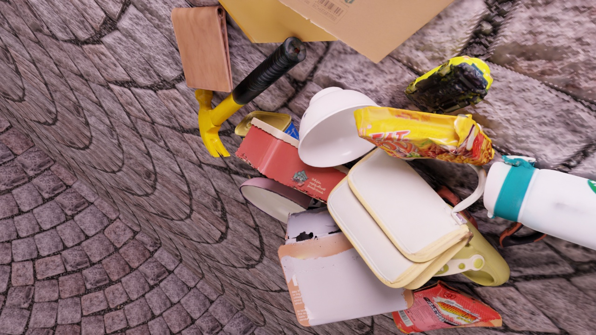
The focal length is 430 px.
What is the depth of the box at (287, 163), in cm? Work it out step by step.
Edges: (244, 136), (333, 188)
Actual span ≈ 14.6 cm
Apparent span = √((333 - 244)² + (188 - 136)²) = 103 px
Distance = focal length × actual span / apparent span = 430 × 14.6 / 103 = 61.0 cm
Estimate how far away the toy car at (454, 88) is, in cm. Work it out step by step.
Edges: (406, 96), (489, 69)
Actual span ≈ 8.8 cm
Apparent span = √((489 - 406)² + (96 - 69)²) = 87 px
Distance = focal length × actual span / apparent span = 430 × 8.8 / 87 = 43.5 cm
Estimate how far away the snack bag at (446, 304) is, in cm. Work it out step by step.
Edges: (393, 320), (497, 312)
Actual span ≈ 19.5 cm
Apparent span = √((497 - 393)² + (320 - 312)²) = 104 px
Distance = focal length × actual span / apparent span = 430 × 19.5 / 104 = 80.6 cm
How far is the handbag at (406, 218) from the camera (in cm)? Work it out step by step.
Edges: (481, 167), (374, 274)
Actual span ≈ 18.5 cm
Apparent span = √((481 - 374)² + (274 - 167)²) = 151 px
Distance = focal length × actual span / apparent span = 430 × 18.5 / 151 = 52.7 cm
